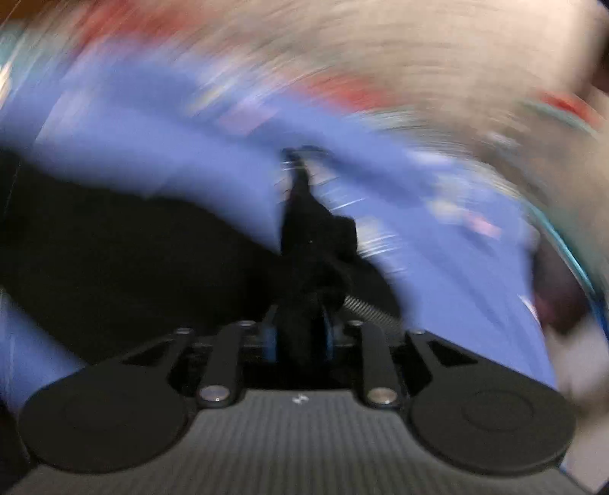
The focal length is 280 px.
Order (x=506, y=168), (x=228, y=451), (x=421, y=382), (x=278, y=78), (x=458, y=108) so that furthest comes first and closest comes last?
1. (x=458, y=108)
2. (x=506, y=168)
3. (x=278, y=78)
4. (x=421, y=382)
5. (x=228, y=451)

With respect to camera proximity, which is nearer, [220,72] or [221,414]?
[221,414]

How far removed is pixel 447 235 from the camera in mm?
521

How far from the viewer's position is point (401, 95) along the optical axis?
3.772ft

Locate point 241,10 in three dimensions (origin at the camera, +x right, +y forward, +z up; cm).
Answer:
(-28.2, 105.7, 119.8)

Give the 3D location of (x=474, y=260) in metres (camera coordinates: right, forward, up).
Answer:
(0.354, 0.481, -0.031)

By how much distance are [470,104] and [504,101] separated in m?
0.187

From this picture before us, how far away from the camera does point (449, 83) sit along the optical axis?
3.334ft

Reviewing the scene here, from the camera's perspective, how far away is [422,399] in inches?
2.03

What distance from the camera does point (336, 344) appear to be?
9.0cm

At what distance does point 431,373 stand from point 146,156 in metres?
0.443

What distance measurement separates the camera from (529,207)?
0.613 meters

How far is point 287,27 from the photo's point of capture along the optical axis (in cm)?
108.7

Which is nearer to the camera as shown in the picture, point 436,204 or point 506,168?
point 436,204

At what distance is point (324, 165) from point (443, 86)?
98.1cm

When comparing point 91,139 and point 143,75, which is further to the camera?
point 143,75

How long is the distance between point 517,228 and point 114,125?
939mm

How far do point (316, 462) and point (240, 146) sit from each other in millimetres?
543

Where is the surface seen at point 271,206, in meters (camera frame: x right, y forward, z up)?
(-0.034, 0.385, 0.053)

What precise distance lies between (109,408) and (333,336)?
75 mm

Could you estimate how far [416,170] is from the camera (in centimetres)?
59.2

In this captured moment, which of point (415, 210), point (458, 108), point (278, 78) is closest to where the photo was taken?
point (415, 210)

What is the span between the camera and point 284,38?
43.94 inches
